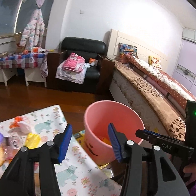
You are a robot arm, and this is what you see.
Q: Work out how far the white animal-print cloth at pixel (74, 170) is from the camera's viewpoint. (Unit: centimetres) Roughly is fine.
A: 17 centimeters
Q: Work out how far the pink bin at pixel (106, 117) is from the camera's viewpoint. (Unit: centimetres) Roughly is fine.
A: 43 centimeters
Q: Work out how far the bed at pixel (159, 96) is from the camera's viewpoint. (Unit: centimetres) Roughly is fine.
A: 65 centimeters
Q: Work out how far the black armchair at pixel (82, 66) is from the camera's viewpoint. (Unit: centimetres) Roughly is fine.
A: 118 centimeters
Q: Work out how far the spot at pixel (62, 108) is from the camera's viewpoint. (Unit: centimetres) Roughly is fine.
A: 102 centimeters
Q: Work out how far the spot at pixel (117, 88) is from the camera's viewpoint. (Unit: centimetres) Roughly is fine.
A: 117 centimeters
